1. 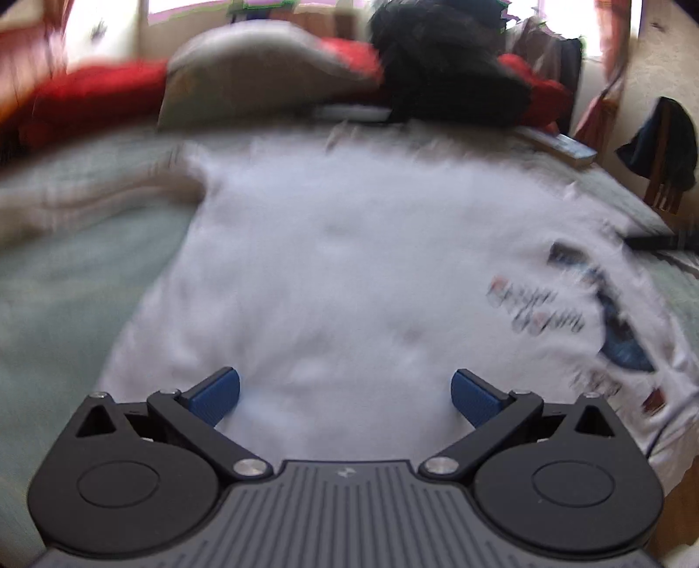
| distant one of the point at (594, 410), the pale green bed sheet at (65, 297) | the pale green bed sheet at (65, 297) |
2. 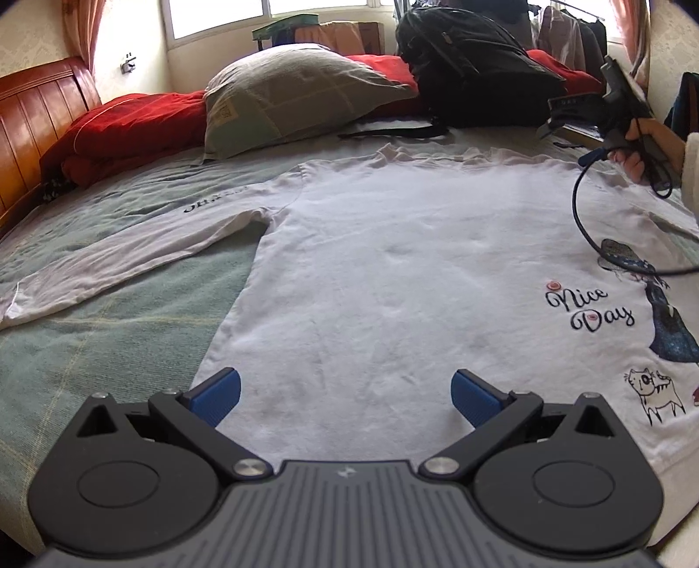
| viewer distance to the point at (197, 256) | 0.285 m |
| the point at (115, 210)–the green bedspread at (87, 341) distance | 0.343 m |
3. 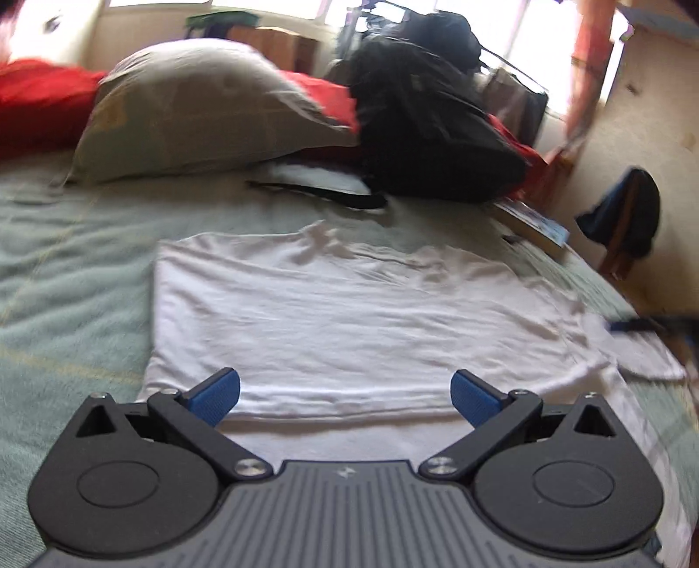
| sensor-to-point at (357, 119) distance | 0.529 m |
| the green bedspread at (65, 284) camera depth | 0.179 m |
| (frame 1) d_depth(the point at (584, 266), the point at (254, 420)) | 0.129 m |
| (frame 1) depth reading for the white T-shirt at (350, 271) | 0.254 m |
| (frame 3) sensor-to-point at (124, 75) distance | 0.365 m |
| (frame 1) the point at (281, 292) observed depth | 0.231 m |
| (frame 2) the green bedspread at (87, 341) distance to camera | 0.203 m |
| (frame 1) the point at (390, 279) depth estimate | 0.249 m |
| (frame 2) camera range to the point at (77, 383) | 0.172 m |
